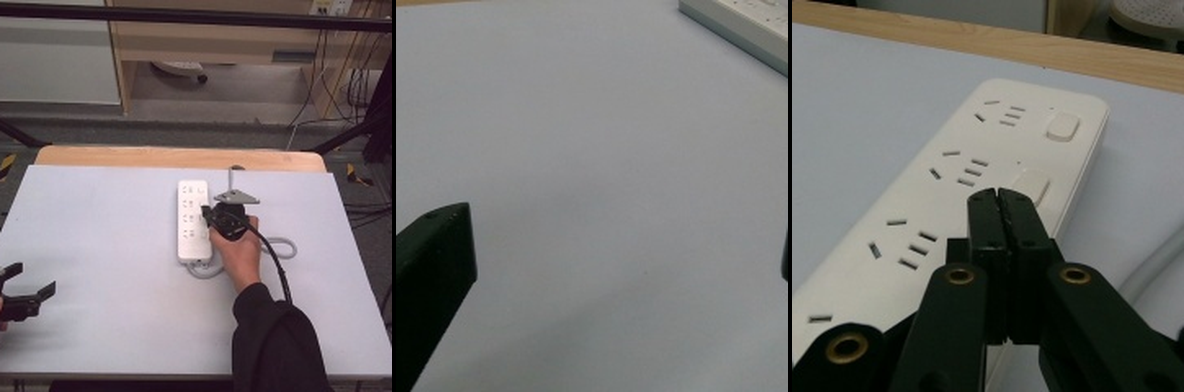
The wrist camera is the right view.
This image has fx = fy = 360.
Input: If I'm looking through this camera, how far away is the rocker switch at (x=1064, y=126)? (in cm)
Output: About 15.9 cm from the camera.
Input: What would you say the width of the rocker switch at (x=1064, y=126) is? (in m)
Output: 0.012 m
